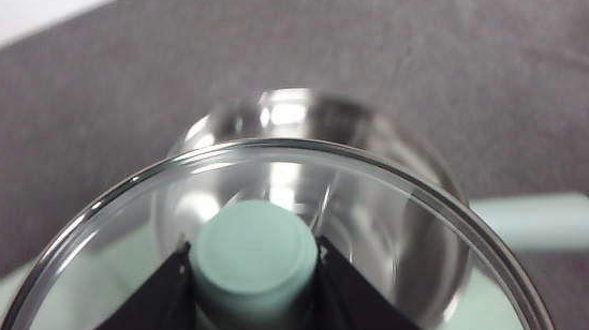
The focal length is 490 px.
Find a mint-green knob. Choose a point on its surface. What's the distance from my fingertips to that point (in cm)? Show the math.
Where the fingertips would meet: pixel (253, 237), depth ~ 13.3 cm
Mint-green knob: pixel (253, 254), depth ~ 10.5 cm
Forward = object depth - fingertip depth = 10.5 - 13.3 = -2.8 cm
Right of the fingertips ~ 0.0 cm
Down from the fingertips ~ -0.2 cm
Distance = sqrt(forward**2 + right**2 + down**2) = sqrt((-2.8)**2 + 0.0**2 + (-0.2)**2) = 2.8 cm
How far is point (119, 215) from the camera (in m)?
0.17
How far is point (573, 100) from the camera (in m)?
0.48
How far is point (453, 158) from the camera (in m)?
0.43
